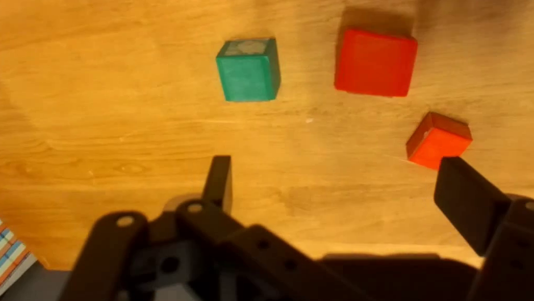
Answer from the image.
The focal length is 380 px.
> In the camera image, the small green cube-like block seen at (248, 64) is present on which side of the red block seen at (378, 56): right or left?
Left
> If the small green cube-like block seen at (248, 64) is struck on the side facing toward the red block seen at (378, 56), which way does it get knocked from the camera's view, left or right?
Left
